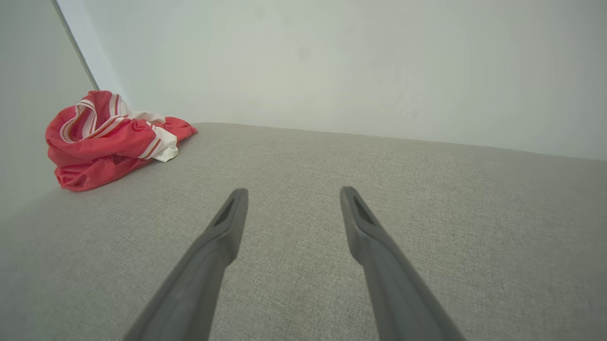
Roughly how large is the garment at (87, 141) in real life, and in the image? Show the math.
Physical size: about 20.2 cm
Edges: (48, 156), (159, 115)
Apparent size = sqrt((159 - 48)^2 + (156 - 115)^2) = 118 px
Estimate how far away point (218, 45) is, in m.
0.641
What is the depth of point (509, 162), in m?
0.294
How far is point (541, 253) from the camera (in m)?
0.180
